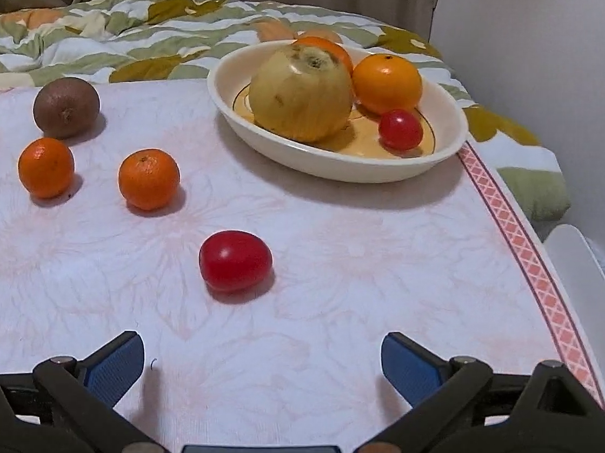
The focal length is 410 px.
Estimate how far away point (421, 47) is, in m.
0.962
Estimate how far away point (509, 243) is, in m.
0.228
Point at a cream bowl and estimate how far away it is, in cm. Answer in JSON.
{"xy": [233, 89], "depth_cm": 31.0}
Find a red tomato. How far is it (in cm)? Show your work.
Location: (234, 260)
Endpoints: (199, 265), (272, 261)
Size in the image = √((272 - 199)² + (265 - 261)²) = 73 px
Real size ≈ 3.5 cm
Distance from the camera = focal length · real size / size in the image = 410 · 3.5 / 73 = 19.7 cm
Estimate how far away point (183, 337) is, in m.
0.178
